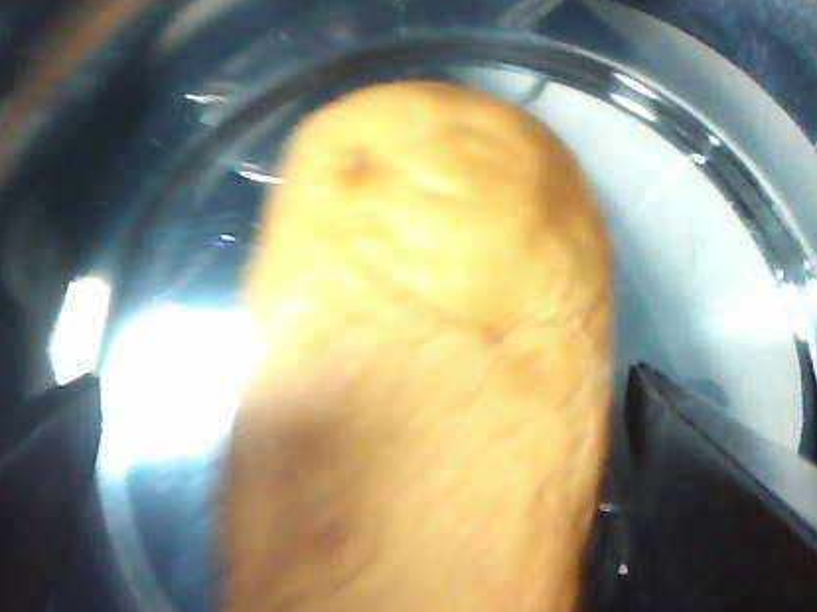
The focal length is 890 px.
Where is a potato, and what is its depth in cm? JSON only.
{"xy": [421, 433], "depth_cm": 10.0}
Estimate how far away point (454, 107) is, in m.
0.115
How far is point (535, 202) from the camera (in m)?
0.108
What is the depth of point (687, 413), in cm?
10.9
